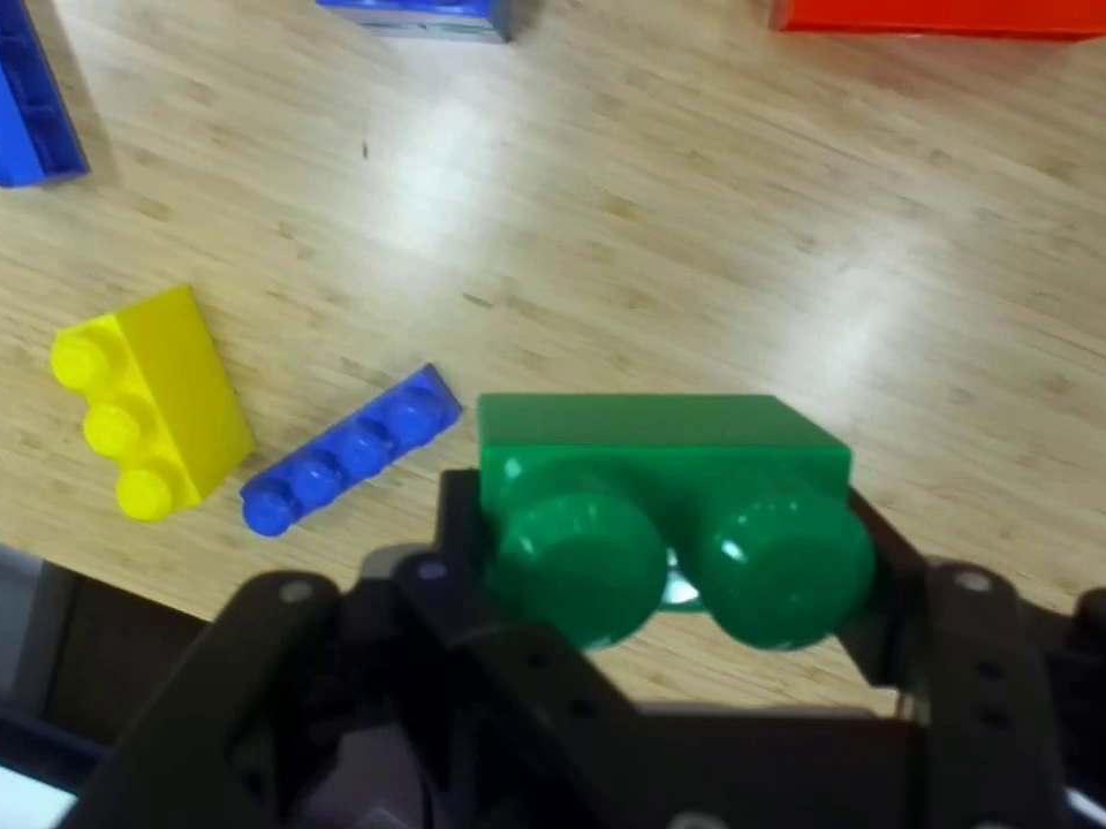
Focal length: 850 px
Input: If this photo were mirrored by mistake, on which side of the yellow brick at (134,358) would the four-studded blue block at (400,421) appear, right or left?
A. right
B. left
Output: B.
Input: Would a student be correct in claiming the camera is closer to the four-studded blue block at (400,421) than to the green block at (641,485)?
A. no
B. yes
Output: A.
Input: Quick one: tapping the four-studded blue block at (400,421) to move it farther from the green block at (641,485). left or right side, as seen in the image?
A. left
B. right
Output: B.
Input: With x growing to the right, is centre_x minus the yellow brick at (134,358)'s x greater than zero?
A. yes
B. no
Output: A.
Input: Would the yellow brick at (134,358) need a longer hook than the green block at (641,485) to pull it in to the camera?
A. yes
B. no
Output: A.
